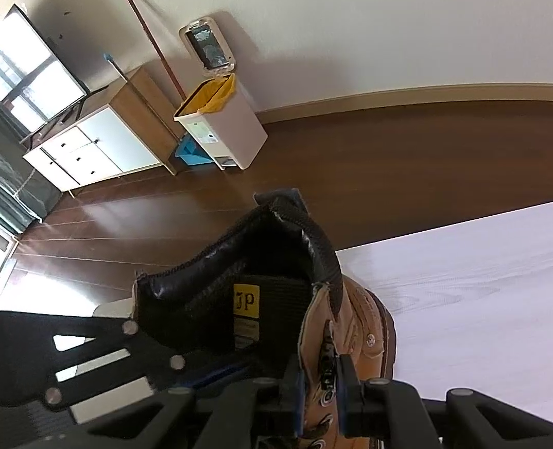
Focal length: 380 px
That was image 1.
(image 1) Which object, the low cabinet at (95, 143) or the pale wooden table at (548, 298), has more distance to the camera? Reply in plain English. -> The low cabinet sits farther back.
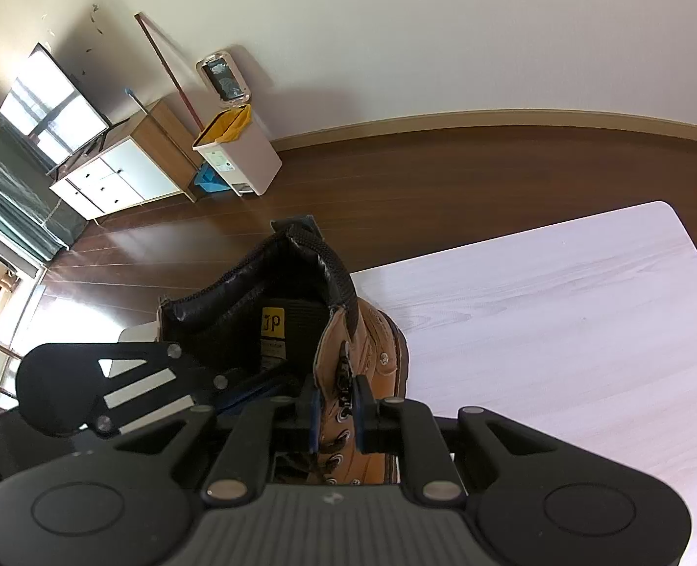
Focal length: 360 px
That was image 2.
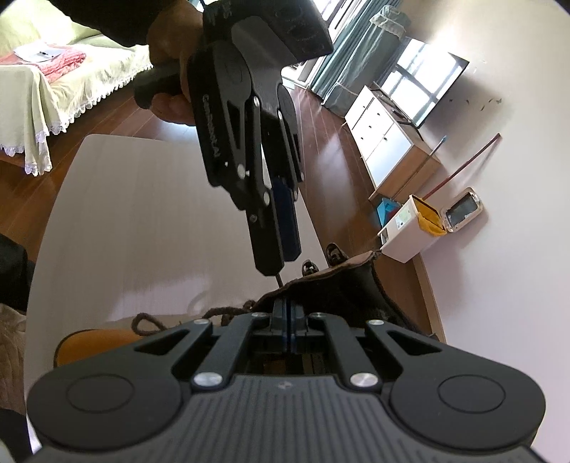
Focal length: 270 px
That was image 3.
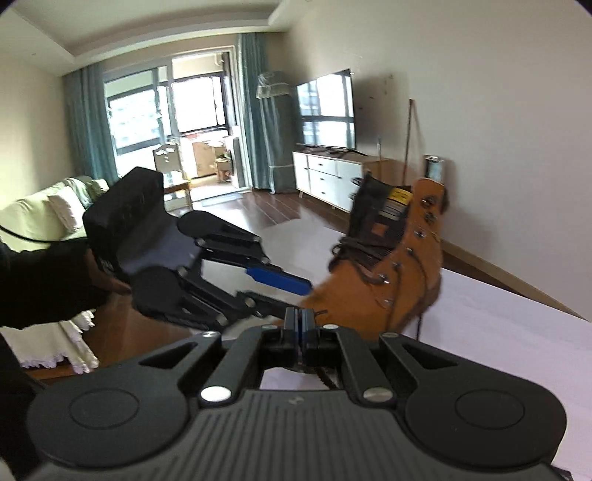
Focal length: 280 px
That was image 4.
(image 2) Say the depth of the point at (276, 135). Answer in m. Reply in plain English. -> Roughly 1.71 m from the viewpoint.
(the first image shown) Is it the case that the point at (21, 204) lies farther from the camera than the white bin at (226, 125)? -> yep
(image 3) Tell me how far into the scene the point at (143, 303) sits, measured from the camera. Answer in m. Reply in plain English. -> That's 0.24 m.
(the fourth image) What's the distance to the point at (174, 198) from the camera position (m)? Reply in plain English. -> Looks like 3.73 m.
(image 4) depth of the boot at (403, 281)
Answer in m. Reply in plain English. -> About 0.31 m.
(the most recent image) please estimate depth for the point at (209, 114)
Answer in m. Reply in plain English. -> Around 4.15 m.
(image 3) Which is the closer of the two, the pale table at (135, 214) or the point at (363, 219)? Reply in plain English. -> Should be the pale table at (135, 214).
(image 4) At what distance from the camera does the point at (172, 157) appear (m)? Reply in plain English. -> Around 3.27 m.
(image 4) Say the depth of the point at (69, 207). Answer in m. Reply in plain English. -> Close to 1.78 m.
